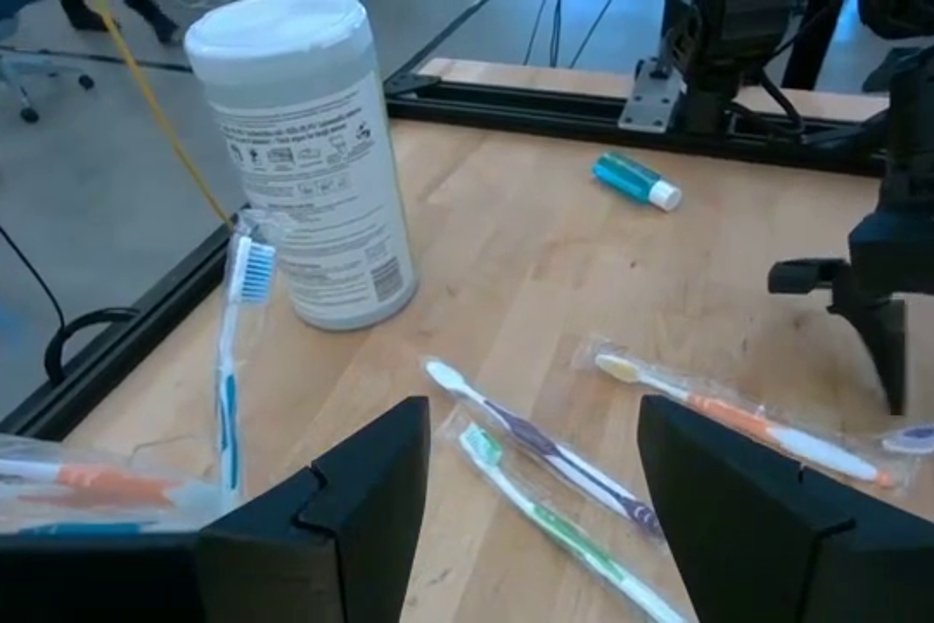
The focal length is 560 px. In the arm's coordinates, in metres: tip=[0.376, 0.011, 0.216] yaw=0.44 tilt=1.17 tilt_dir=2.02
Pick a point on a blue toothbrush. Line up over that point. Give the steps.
Blue toothbrush: pixel (255, 256)
Spot straight below the gripper: below the picture
Gap right in the picture ≈ -0.112 m
Gap up in the picture ≈ 0.131 m
Picture right, in the arm's axes = (cos(yaw), sin(yaw)) = (cos(0.44), sin(0.44)) = (0.905, 0.426)
Picture up, in the arm's axes = (-sin(yaw), cos(yaw)) = (-0.426, 0.905)
Move = gap right * picture right + gap up * picture up = -0.112 * (0.905, 0.426) + 0.131 * (-0.426, 0.905) = (-0.157, 0.071) m
Goal = tip + move = (0.376, 0.011) + (-0.157, 0.071) = (0.219, 0.082) m
Length of the move = sqrt((-0.157)^2 + 0.071^2) = 0.172 m
Lined up already (within 0.02 m)? 0.172 >= 0.02, so no
